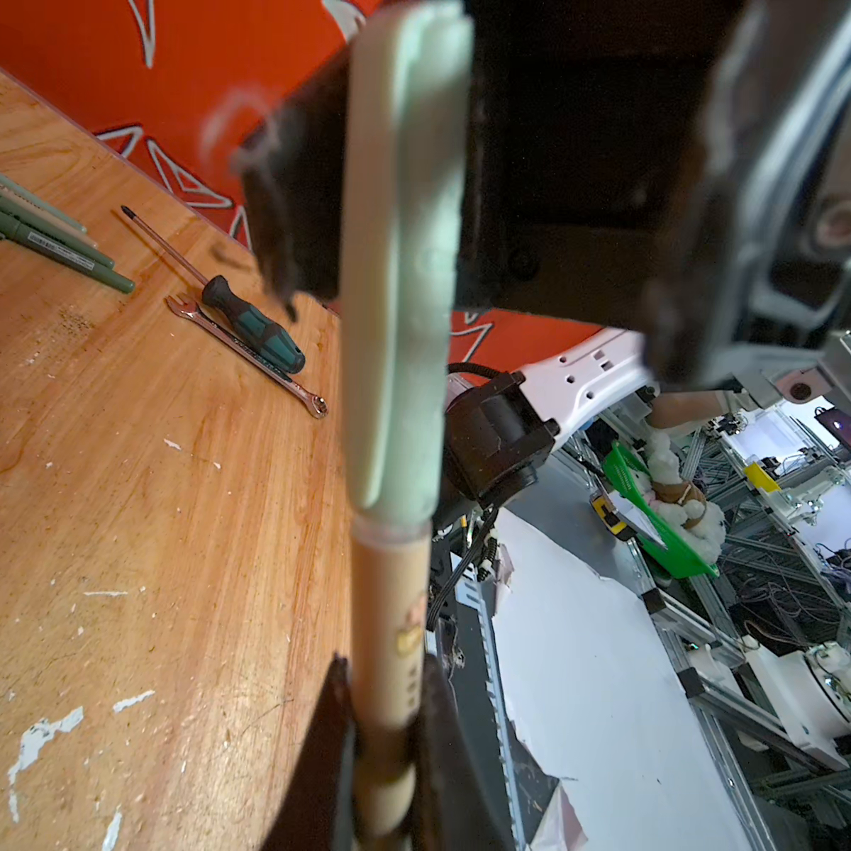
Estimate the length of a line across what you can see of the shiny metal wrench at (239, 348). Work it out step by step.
True size ~ 16.8 cm
Edge pixels: (169, 296), (326, 412)
Apparent size = sqrt((326 - 169)**2 + (412 - 296)**2) = 195 px
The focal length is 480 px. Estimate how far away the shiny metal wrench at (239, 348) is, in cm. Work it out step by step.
Depth = focal length * true size / apparent size = 480 * 16.8 / 195 = 41.4 cm
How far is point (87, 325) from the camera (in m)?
0.343
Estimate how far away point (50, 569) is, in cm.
24.0
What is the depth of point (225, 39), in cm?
50.5
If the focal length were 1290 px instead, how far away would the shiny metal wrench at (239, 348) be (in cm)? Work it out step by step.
Depth = focal length * true size / apparent size = 1290 * 16.8 / 195 = 111.1 cm
